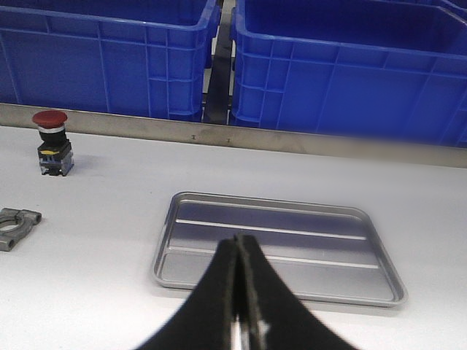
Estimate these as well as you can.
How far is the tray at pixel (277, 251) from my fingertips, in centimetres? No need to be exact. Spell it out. twenty-seven centimetres
